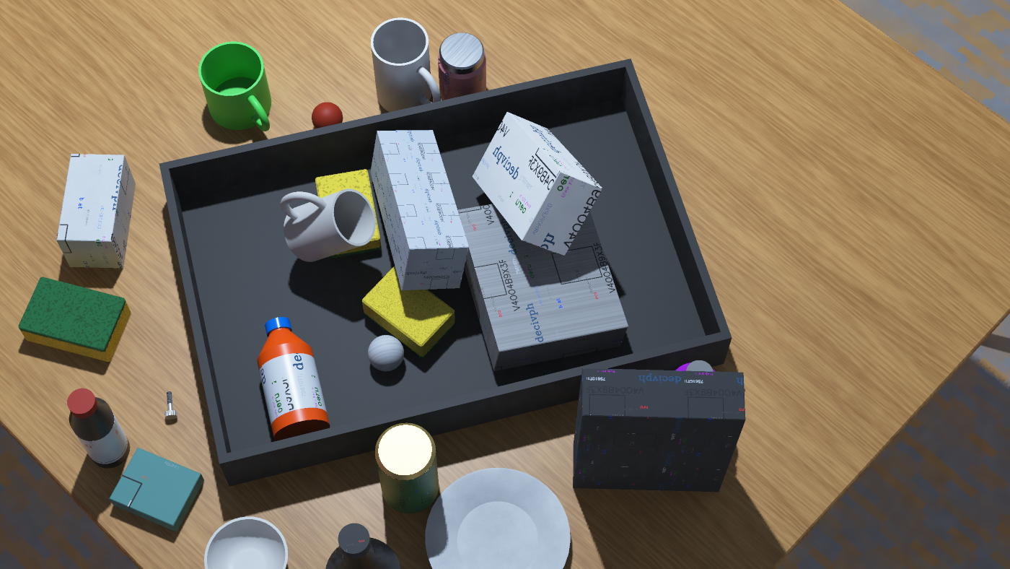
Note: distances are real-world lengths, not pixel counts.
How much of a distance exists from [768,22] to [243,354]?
823 millimetres

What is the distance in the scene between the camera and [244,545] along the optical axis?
1.840 meters

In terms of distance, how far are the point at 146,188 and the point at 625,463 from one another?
0.712 m

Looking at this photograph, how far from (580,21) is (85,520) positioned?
1243 mm

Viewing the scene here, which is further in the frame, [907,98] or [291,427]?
[907,98]

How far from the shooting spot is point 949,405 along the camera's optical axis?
2.847 meters

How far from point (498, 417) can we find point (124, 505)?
0.438 m

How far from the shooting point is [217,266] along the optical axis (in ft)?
6.558

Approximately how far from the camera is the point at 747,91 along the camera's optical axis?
212.0 centimetres

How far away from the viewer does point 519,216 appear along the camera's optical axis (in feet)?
6.205

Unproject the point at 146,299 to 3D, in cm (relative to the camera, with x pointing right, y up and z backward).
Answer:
(-43.7, -1.8, -198.2)

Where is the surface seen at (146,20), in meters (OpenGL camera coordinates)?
(-0.477, 0.351, -2.165)

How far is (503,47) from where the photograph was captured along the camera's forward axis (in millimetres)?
2149

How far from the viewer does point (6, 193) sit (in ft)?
6.713

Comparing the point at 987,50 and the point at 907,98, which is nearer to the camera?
the point at 907,98

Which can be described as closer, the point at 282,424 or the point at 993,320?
the point at 282,424

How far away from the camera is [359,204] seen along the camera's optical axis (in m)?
1.931
